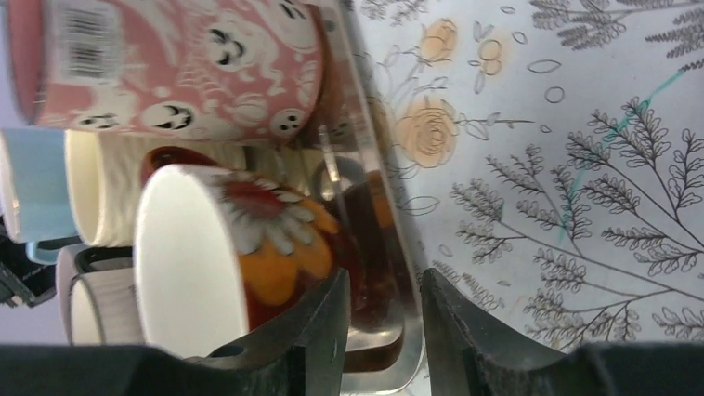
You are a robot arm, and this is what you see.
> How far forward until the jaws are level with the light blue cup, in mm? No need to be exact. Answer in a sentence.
Only counting the approach direction, the light blue cup is forward of the fingertip plane by 136mm.
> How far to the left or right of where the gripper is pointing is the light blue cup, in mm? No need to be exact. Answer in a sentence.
For the fingers to line up with the light blue cup, the hand should shift 247mm to the left.
